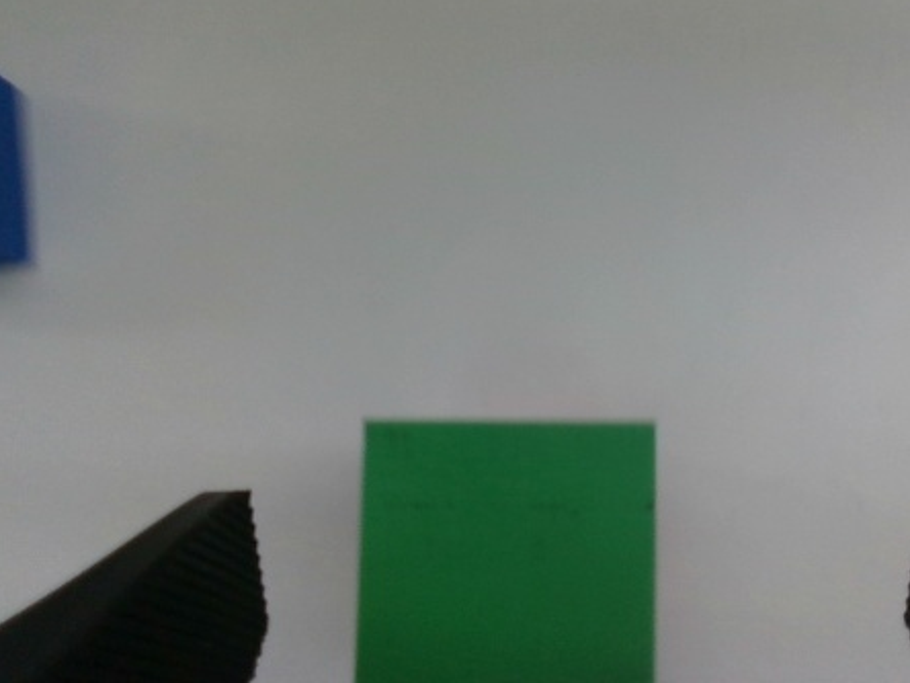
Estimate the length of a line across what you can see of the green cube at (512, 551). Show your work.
Physical size ≈ 4.8 cm
Opposite edges: (361, 551), (652, 551)
Size in pixels = 652 - 361 = 291 px
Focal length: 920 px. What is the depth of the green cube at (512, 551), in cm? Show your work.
Depth = focal length × physical size / size in pixels = 920 × 4.8 / 291 = 15.2 cm
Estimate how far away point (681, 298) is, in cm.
23.7
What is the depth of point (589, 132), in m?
0.24
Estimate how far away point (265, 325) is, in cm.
23.4
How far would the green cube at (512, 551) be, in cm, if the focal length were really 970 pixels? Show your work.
Depth = focal length × physical size / size in pixels = 970 × 4.8 / 291 = 16.0 cm
